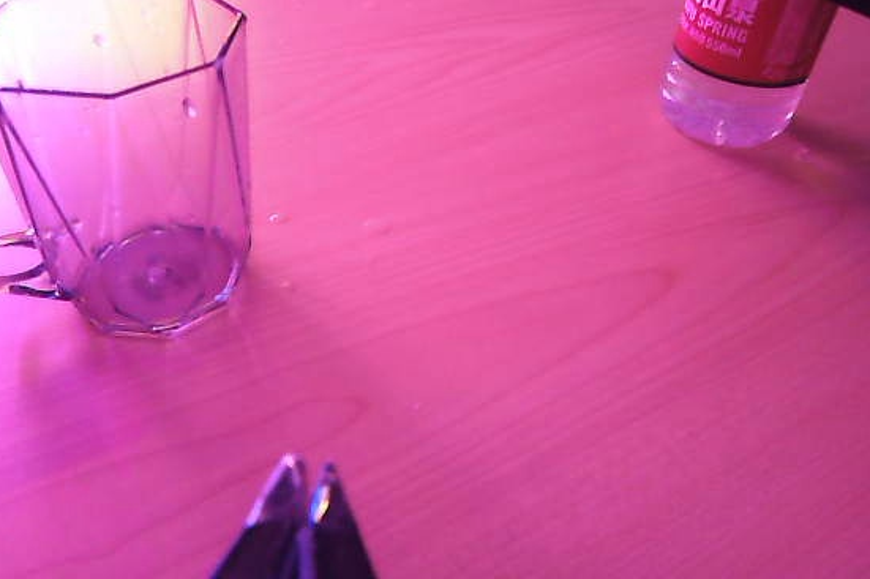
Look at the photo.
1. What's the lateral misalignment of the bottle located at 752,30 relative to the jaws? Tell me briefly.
17.2 cm to the right or so.
